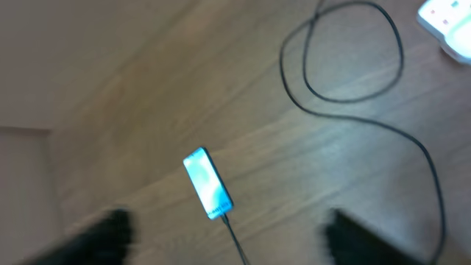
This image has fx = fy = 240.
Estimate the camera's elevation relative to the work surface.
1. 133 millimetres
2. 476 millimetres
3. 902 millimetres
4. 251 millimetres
2
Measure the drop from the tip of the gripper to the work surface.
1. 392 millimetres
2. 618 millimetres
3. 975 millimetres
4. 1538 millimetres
1
